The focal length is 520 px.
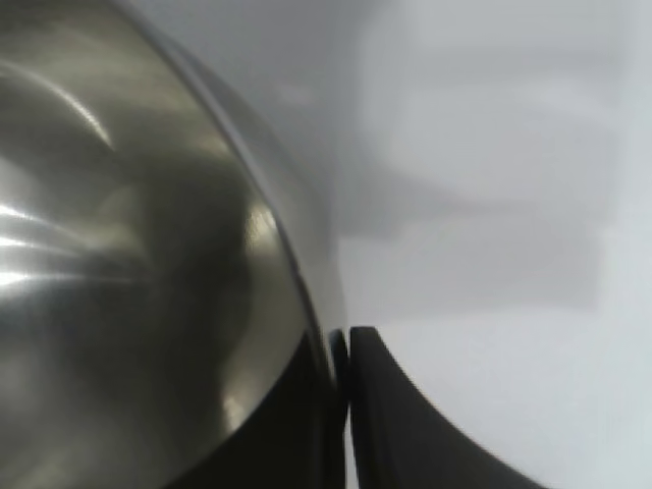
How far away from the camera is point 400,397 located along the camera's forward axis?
0.285 feet

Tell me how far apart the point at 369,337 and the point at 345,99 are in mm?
96

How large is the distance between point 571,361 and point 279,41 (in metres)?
0.145

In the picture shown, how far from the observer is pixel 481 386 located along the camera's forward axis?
0.569ft

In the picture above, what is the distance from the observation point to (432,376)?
7.06 inches

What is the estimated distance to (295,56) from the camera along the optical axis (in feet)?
0.607

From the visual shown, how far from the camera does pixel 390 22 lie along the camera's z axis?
0.171 m

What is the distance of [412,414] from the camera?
3.22 inches

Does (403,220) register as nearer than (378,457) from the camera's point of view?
No

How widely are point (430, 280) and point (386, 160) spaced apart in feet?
0.142

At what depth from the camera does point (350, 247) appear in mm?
186

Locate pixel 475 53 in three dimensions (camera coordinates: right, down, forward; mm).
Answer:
(46, -56, 164)

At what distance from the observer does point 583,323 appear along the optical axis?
0.537ft

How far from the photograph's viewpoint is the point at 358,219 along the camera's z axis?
0.184m

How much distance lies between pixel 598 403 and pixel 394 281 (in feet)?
0.238

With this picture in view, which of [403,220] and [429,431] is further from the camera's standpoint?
[403,220]

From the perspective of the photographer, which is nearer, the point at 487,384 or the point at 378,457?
the point at 378,457

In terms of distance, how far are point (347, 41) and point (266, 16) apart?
0.108 feet

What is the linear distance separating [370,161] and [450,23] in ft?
0.163

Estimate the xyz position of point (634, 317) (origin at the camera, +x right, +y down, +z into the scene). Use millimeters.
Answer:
(92, 26, 160)

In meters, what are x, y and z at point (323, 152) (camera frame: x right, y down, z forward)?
(-0.002, -0.029, 0.186)
